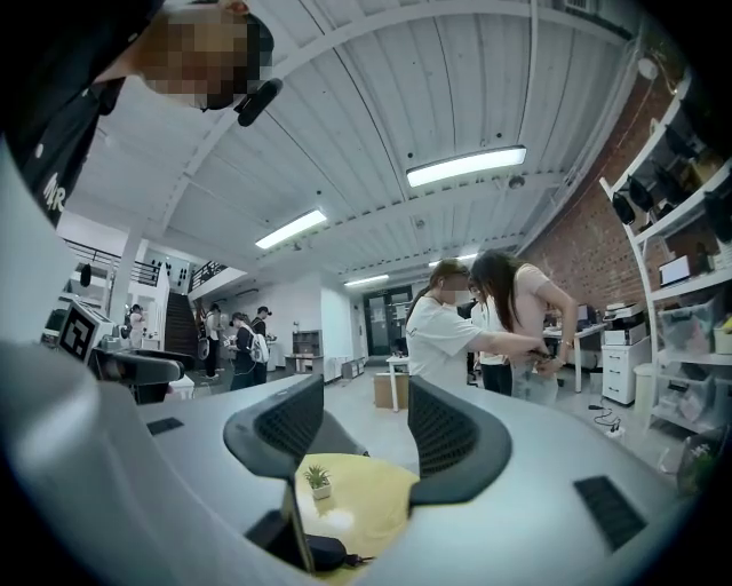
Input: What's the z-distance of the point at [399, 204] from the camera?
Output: The camera sees the point at [399, 204] at a depth of 2.489 m.
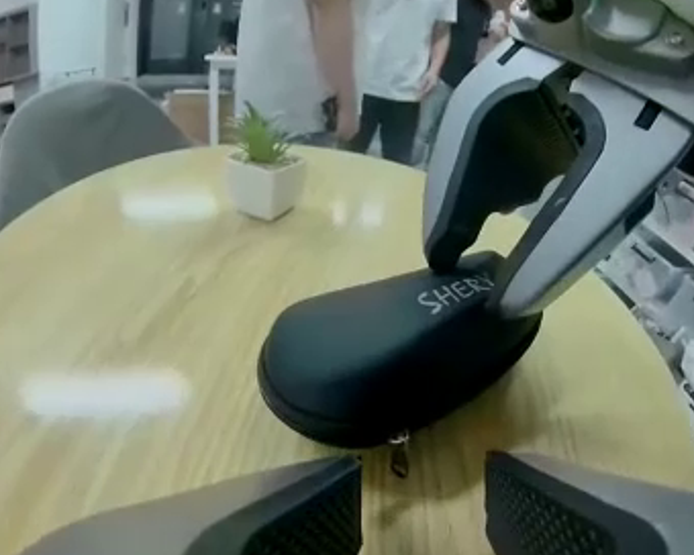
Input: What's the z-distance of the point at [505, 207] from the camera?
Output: The camera sees the point at [505, 207] at a depth of 0.142 m.
